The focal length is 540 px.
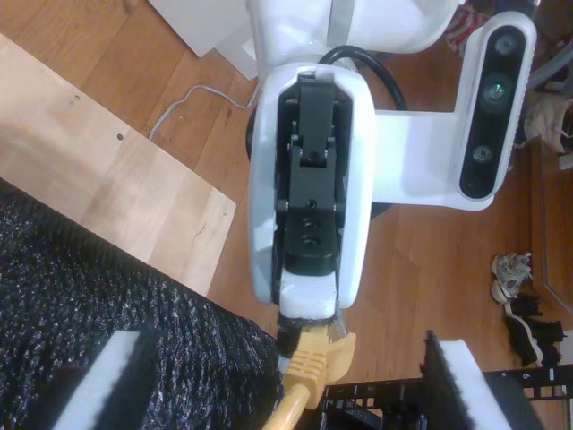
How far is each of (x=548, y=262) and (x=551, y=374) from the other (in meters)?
2.583

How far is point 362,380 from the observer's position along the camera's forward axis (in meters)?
1.962

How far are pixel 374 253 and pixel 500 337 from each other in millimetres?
992

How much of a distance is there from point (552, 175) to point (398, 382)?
9.815 ft

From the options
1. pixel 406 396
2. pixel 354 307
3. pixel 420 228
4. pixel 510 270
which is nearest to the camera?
pixel 406 396

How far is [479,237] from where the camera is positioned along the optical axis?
2831 millimetres

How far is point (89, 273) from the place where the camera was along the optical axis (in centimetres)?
47.9

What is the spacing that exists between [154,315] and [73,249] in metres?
0.095

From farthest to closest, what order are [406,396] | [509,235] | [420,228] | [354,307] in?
[509,235]
[420,228]
[354,307]
[406,396]

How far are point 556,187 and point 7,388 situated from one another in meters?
3.244

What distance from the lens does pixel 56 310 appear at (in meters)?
0.453

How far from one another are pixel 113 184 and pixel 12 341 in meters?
0.244

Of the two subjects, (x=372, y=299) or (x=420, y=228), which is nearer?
(x=372, y=299)

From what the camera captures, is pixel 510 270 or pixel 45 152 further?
pixel 510 270

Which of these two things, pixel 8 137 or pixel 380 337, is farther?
pixel 380 337

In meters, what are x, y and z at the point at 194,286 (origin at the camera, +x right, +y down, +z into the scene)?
(-0.119, 0.089, 0.664)

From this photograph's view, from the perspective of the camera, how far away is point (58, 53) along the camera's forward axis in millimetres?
1523

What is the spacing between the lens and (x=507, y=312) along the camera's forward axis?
2766 millimetres

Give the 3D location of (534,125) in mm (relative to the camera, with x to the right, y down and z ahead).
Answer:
(1508, -543, 3426)

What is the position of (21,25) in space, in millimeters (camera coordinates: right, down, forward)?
(-726, -502, 1470)

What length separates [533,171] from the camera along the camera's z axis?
3303 millimetres

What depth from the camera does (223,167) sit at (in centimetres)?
184.0

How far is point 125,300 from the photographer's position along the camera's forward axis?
1.625 feet
